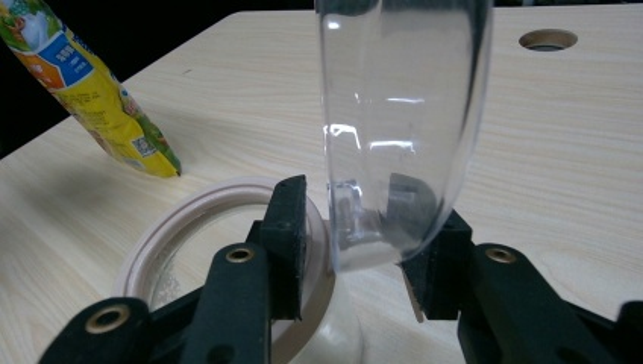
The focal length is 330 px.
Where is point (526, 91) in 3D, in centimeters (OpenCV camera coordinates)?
(17.8, -7.8, 28.3)

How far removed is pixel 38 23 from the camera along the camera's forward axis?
0.730 feet

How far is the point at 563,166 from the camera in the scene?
221mm

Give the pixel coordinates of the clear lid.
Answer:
[402,129]

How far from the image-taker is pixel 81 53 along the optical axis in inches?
9.25

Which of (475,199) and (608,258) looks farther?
(475,199)

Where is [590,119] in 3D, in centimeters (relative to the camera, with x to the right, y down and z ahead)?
(20.2, -4.7, 24.5)

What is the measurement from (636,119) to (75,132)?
0.587 metres

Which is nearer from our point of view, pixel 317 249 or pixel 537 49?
pixel 317 249

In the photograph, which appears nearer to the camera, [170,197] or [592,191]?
[592,191]

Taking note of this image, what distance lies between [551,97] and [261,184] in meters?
0.261

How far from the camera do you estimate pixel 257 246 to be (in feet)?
0.240

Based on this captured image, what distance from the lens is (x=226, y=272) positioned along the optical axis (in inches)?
2.53

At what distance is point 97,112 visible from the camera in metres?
0.263

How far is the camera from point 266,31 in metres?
0.533

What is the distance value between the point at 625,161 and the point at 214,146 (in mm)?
330

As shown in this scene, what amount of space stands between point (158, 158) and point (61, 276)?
11.9 cm

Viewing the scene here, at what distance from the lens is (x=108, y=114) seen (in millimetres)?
263
